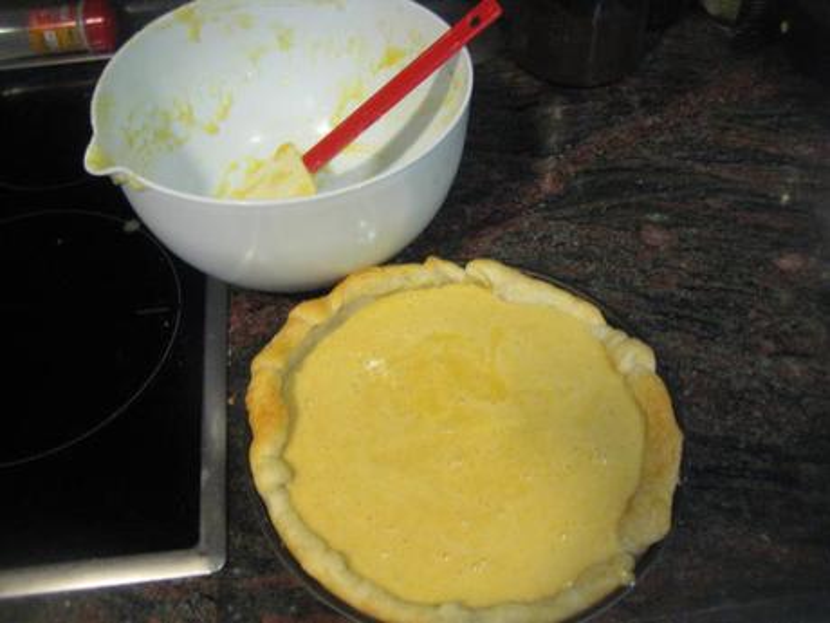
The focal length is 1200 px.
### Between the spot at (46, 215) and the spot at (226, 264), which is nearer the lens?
spot at (226, 264)

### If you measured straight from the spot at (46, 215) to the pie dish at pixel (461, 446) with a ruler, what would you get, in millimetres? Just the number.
368

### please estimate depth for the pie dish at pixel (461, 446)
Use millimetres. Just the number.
678

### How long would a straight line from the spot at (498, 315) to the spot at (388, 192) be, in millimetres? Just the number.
106

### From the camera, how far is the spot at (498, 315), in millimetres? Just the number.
740

